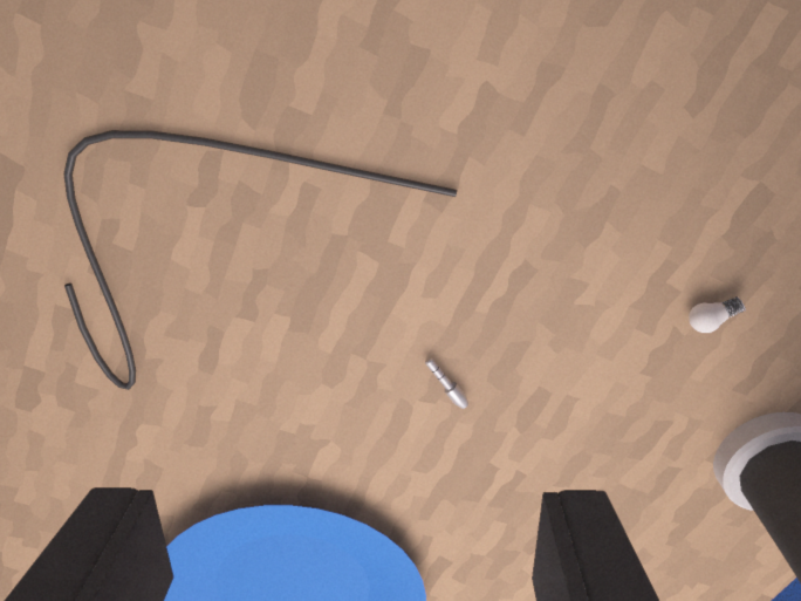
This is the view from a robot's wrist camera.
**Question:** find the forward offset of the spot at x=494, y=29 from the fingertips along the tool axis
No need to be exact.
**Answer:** The spot at x=494, y=29 is 299 mm ahead.

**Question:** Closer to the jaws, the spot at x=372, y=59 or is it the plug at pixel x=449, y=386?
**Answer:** closer: the spot at x=372, y=59

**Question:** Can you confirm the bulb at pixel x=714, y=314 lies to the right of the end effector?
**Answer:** Yes

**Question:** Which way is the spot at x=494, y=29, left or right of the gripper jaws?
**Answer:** Right!

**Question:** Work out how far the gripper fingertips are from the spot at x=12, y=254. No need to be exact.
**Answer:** About 402 mm from the spot at x=12, y=254.

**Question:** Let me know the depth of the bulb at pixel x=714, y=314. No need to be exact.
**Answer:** It's about 404 mm away.

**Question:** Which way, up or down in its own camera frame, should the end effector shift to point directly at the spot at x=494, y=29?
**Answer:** Head up to aim at the spot at x=494, y=29.

